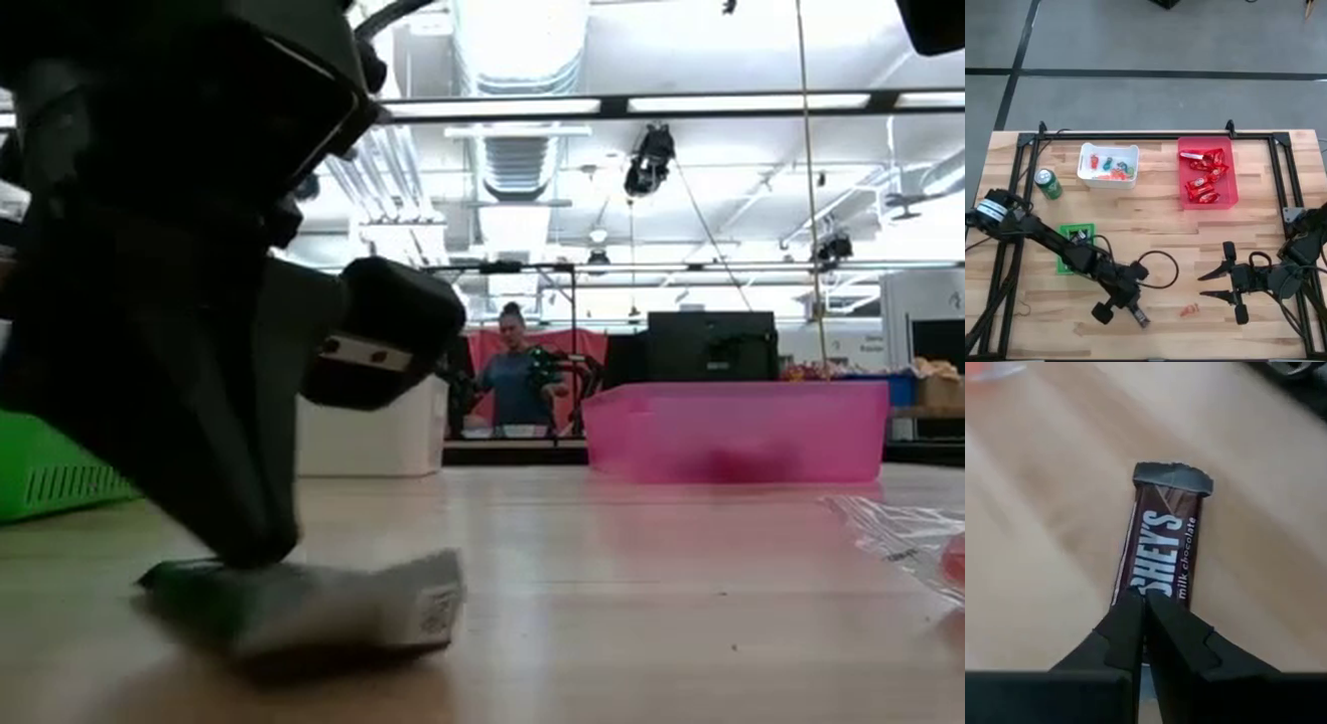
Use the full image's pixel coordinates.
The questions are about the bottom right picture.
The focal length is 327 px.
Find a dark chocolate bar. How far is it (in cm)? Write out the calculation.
Pixel: (1158, 548)
Edges: (1128, 531), (1197, 542)
Size in pixels = √((1197 − 1128)² + (542 − 531)²) = 70 px
Actual size ≈ 2.6 cm
Distance from the camera = focal length × actual size ÷ size in pixels = 327 × 2.6 ÷ 70 = 12.1 cm
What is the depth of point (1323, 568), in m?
0.128
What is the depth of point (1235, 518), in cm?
13.4
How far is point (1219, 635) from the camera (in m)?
0.072
